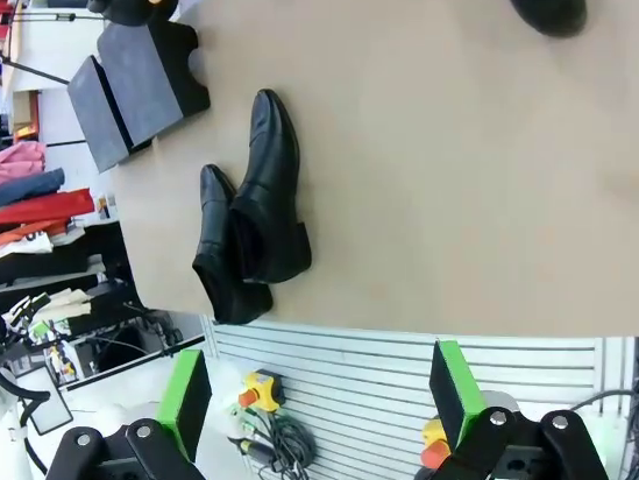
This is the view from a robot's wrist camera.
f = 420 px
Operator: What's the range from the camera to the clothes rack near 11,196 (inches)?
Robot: 67 inches.
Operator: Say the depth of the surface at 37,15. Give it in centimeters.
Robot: 241 centimeters.
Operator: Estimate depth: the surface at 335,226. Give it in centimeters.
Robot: 57 centimeters.
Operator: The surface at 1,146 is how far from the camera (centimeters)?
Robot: 189 centimeters.
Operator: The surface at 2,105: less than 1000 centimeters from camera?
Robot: Yes.
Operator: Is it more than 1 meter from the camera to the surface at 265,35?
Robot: No.
